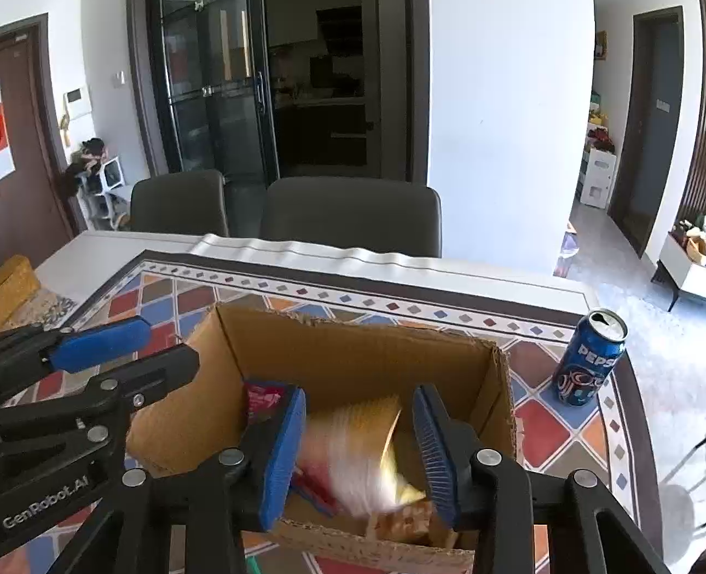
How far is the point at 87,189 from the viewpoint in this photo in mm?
1590

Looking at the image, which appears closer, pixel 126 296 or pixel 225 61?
pixel 126 296

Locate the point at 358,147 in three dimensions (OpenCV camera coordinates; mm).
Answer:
(52, -1369, 3109)

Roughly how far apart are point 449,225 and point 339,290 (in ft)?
3.06

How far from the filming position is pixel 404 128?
131.2 cm

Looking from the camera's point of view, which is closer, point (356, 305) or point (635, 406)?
point (635, 406)

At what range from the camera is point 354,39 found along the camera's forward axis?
265.0 cm

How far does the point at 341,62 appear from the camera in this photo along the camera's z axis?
2.83 metres

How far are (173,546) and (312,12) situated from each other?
375.4cm

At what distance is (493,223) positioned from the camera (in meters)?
1.25

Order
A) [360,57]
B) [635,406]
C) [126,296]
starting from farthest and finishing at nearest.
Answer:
1. [360,57]
2. [126,296]
3. [635,406]

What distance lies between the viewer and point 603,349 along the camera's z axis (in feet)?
0.87

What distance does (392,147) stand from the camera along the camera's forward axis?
140.7 cm

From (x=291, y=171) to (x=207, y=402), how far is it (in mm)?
3149

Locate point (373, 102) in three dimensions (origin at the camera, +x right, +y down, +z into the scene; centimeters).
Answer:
(8.9, -83.3, 135.8)

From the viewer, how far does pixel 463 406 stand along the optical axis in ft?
0.85

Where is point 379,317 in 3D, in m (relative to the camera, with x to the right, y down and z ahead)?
(0.037, 0.043, 0.470)

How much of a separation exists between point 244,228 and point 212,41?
3.495 feet

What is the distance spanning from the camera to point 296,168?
3.22 m

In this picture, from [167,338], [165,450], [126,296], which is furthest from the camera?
[126,296]

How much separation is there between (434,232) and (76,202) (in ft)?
7.36

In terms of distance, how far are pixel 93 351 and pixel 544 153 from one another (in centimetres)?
133.0

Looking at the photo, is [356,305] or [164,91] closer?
[356,305]
